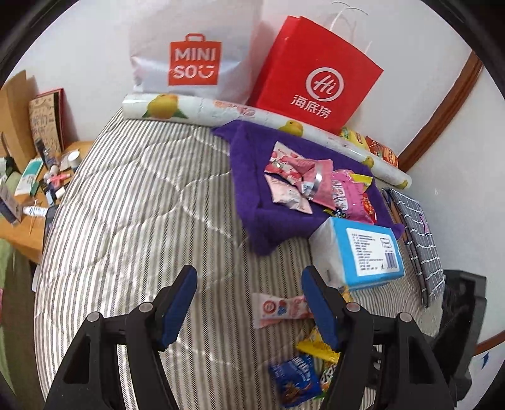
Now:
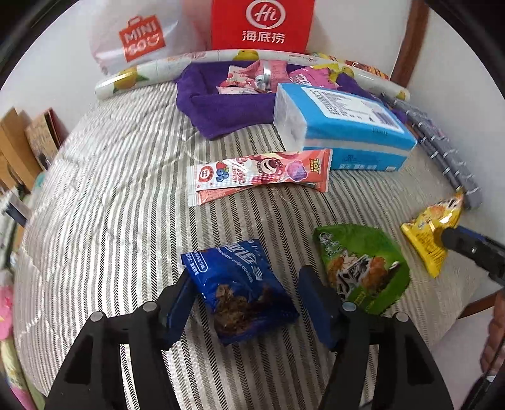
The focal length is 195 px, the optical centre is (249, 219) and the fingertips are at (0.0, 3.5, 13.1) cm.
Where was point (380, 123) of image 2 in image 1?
[386, 269]
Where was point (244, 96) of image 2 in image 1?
[297, 213]
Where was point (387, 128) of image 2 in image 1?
[390, 272]
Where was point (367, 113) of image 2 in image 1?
[382, 258]
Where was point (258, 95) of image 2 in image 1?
[307, 213]
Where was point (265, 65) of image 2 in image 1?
[318, 170]
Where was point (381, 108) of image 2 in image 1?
[391, 243]
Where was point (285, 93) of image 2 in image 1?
[334, 233]
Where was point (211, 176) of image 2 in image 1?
[274, 309]
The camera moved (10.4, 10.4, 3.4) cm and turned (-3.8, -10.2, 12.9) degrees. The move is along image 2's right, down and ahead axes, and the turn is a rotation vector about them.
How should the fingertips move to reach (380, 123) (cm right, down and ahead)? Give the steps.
In image 1: (386, 269)
Lens distortion: too large to triangulate
Estimated depth ~ 14.4 cm
Right of the camera ~ 13.1 cm
Down from the camera ~ -9.6 cm
Offset = (right, down, depth) - fingertips = (13.1, -9.6, 14.4) - (0.0, 3.5, 13.1) = (13.1, -13.1, 1.3) cm
If I closed now, would that point be between the fingertips? no
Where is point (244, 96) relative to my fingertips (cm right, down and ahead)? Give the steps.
In image 1: (297, 213)
Lens distortion: too large to triangulate
Estimated depth ~ 18.4 cm
Right of the camera ~ -0.5 cm
Down from the camera ~ -13.6 cm
Offset = (right, down, depth) - fingertips = (-0.5, -13.6, 18.4) - (0.0, 3.5, 13.1) = (-0.5, -17.1, 5.3) cm
If I closed now, would that point be between the fingertips? no
